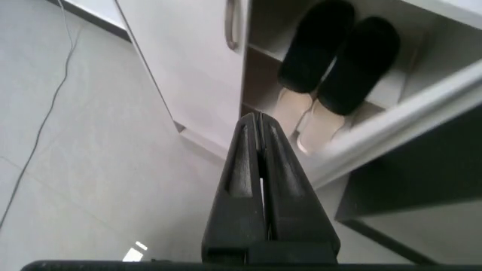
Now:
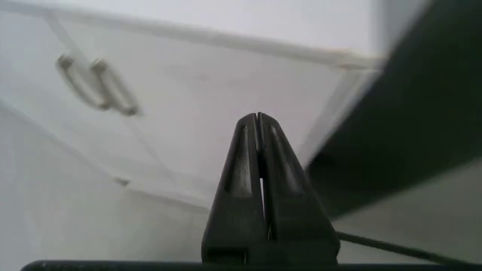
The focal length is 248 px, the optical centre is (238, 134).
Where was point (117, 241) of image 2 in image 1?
[165, 179]
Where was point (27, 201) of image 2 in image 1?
[97, 122]
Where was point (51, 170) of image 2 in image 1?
[121, 101]
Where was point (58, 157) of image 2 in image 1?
[128, 91]
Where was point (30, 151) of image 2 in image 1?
[106, 79]
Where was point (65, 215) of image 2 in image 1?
[125, 143]
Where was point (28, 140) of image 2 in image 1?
[106, 69]
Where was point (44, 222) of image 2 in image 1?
[107, 144]
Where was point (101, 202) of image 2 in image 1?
[158, 141]
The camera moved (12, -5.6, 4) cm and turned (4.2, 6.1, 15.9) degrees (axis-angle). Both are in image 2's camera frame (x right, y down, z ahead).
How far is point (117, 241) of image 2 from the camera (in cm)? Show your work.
In image 1: (165, 179)
Lens distortion: small
Corrected for the turn = (165, 179) rotated by (-4.2, -6.1, -15.9) degrees = (153, 223)
Shift in x = 153 − 117 = 36 px
Pixels from centre = 153 − 238 = -85 px
Depth = (focal length × move right − pixels from centre × move ahead) / shift = (248 × 12 − (-85) × 4) / 36 = (2976 − (-340)) / 36 = 3316 / 36 = 92.1 cm
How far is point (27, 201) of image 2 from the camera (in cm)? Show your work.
In image 1: (97, 122)
Lens distortion: small
Corrected for the turn = (97, 122) rotated by (-4.2, -6.1, -15.9) degrees = (64, 186)
Shift in x = 64 − 27 = 37 px
Pixels from centre = 64 − 238 = -174 px
Depth = (focal length × move right − pixels from centre × move ahead) / shift = (248 × 12 − (-174) × 4) / 37 = (2976 − (-696)) / 37 = 3672 / 37 = 99.2 cm
